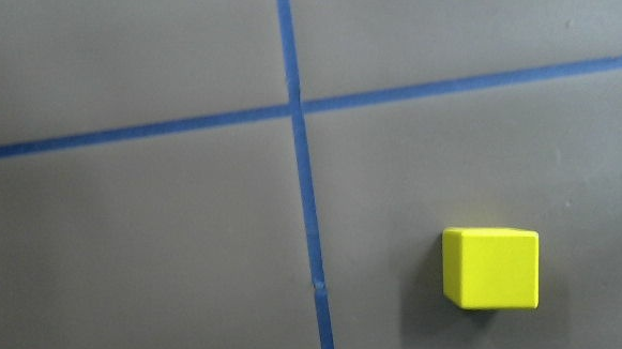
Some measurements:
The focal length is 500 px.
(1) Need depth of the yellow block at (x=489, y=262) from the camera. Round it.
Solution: approx. 32cm
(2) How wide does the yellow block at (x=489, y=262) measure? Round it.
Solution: approx. 6cm
